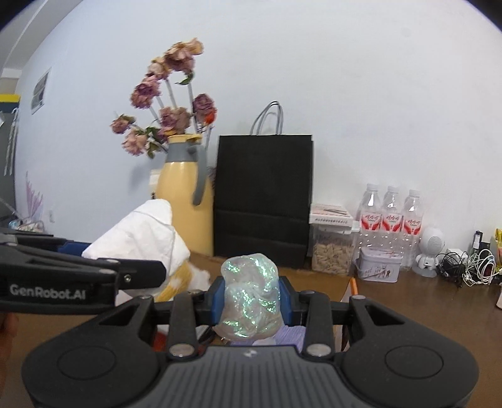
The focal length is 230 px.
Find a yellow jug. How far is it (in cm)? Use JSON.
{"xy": [184, 185], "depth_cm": 48.1}
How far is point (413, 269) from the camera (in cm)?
54.3
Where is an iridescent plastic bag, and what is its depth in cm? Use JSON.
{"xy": [251, 310], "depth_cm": 12.5}
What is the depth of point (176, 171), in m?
0.48
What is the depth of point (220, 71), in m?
0.65
